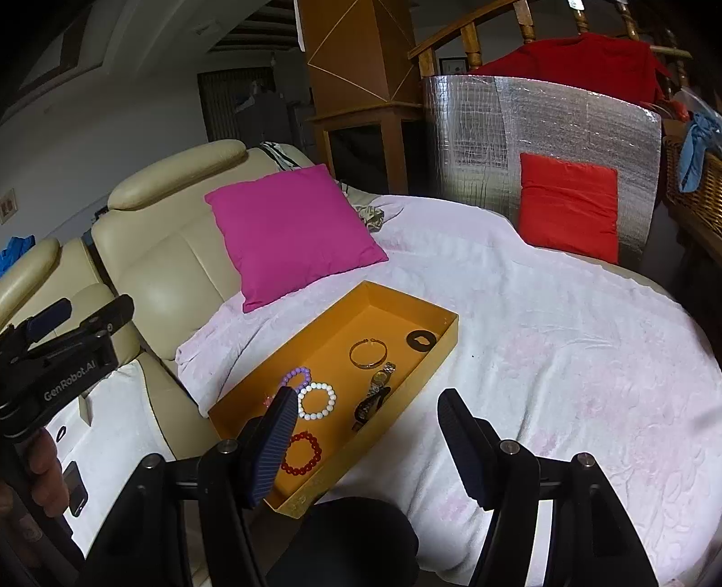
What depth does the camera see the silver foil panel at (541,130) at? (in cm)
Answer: 77.1
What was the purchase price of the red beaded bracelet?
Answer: The price of the bracelet cannot be determined from the photo.
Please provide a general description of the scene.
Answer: The photo shows an indoor seating area with cream upholstered seats and a large surface covered by a pale cloth. An open box holding several pieces of jewellery rests on the cloth, with brightly coloured cushions nearby. Black gripper parts are visible in the foreground, and wooden furniture and a railing stand in the background.
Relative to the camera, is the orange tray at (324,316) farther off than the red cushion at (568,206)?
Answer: no
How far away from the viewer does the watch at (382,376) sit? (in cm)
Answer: 40.0
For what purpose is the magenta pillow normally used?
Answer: Providing comfort, support or decoration on seating.
